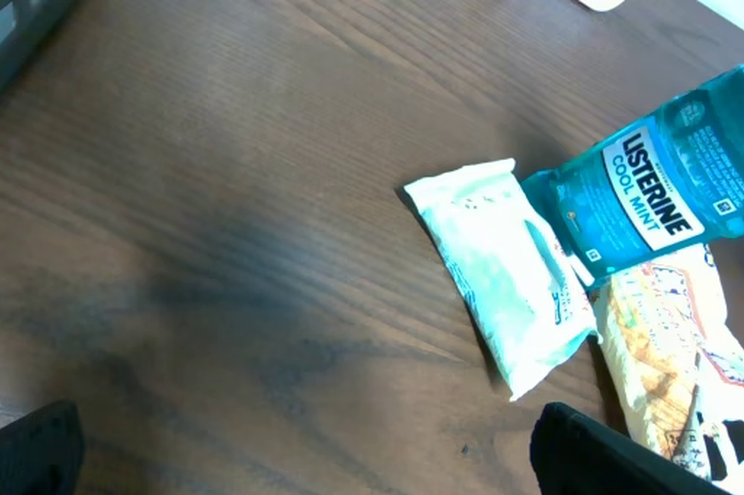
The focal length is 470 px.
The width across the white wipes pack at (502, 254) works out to 6 cm.
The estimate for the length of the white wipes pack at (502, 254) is 11 cm.
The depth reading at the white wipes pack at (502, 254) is 24 cm.
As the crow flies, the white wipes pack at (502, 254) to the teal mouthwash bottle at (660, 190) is 8 cm.
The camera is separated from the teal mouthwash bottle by 22 cm.
